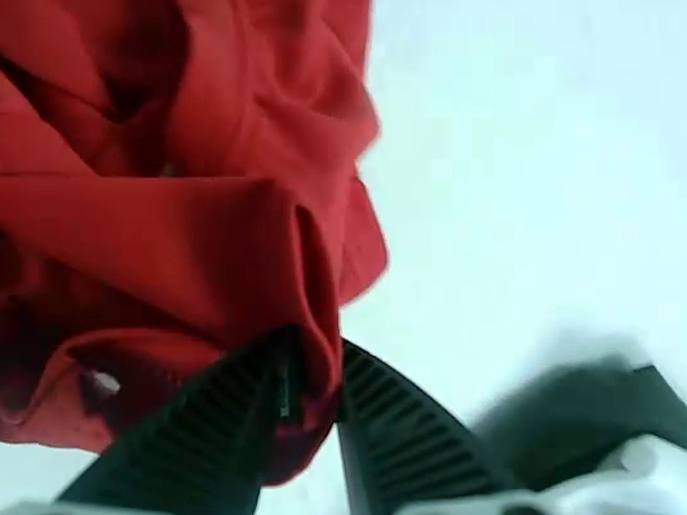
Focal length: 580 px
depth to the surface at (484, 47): 0.206 m
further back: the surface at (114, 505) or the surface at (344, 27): the surface at (344, 27)
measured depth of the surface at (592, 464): 0.210 m
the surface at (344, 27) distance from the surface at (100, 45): 0.075 m
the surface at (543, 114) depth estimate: 0.214 m
